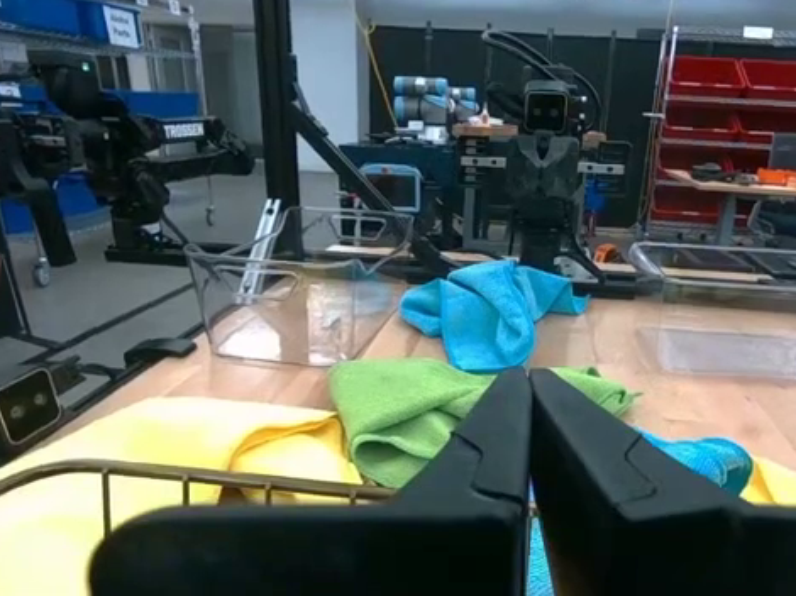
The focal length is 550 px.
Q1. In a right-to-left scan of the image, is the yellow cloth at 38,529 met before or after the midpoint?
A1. After.

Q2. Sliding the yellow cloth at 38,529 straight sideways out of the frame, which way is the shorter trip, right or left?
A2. Left.

